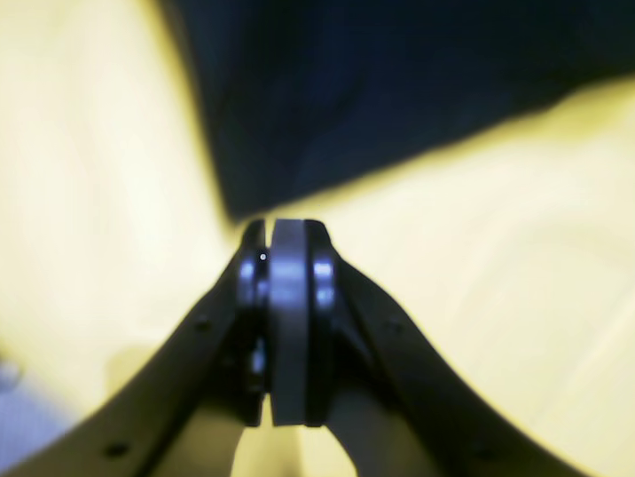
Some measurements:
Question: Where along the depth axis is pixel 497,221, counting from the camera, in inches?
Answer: About 8.0 inches.

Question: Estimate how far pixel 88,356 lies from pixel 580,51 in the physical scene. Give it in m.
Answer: I get 0.229 metres.

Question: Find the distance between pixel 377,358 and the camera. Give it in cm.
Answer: 7.6 centimetres from the camera.

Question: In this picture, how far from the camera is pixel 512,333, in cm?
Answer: It's roughly 20.4 centimetres from the lens.

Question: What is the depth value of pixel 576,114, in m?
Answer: 0.213 metres, roughly.

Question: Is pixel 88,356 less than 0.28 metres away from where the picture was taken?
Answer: yes

